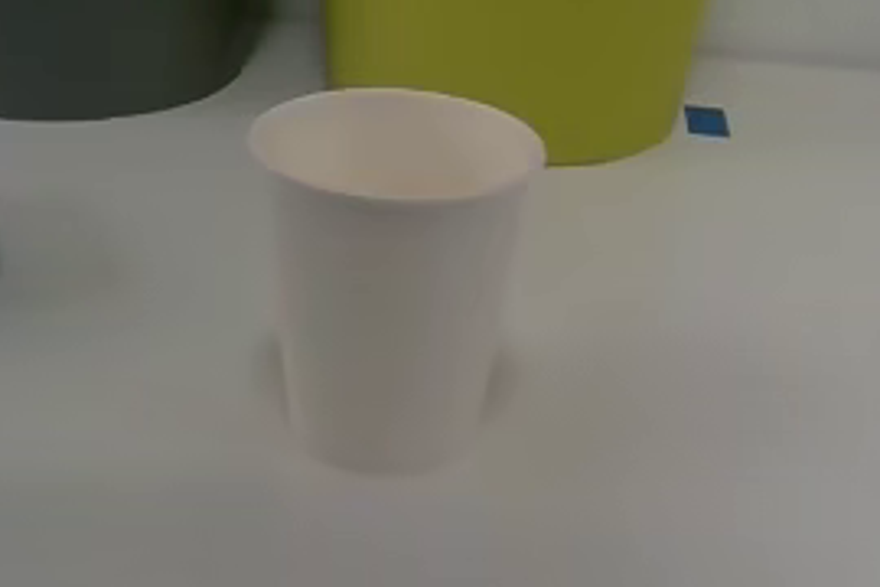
I need the width of the white paper cup at 396,269. Use centimeters.
Answer: It measures about 5.7 cm.
Longest side of the white paper cup at 396,269 — how long (centimeters)?
Answer: It's 10.1 cm long.
What's the camera's distance to the white paper cup at 396,269 (centimeters)?
Answer: Approximately 29.0 cm.
